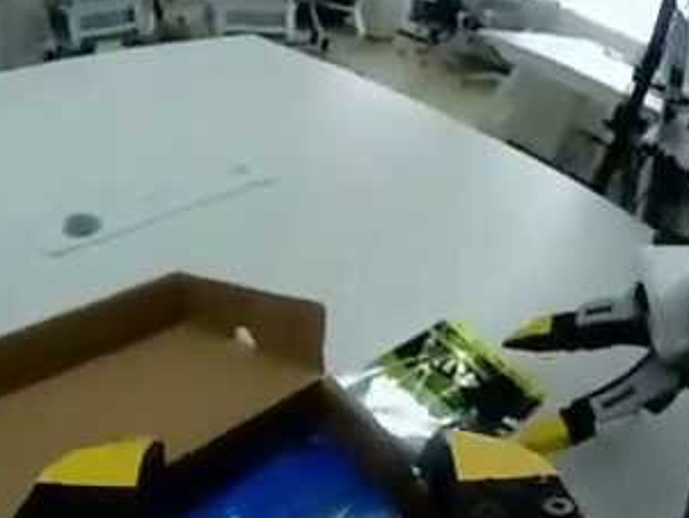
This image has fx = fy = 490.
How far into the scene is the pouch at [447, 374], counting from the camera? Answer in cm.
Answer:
The depth is 38.3 centimeters.
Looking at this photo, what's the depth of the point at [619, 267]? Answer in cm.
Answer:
The point at [619, 267] sits about 57.9 centimeters away.
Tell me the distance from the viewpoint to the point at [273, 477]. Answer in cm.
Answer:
The point at [273, 477] sits about 23.2 centimeters away.
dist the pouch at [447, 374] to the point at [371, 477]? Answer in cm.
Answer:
approx 16.0 centimeters
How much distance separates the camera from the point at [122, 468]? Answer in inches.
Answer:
3.4 inches or so.
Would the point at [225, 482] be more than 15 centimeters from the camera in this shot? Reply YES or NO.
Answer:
YES
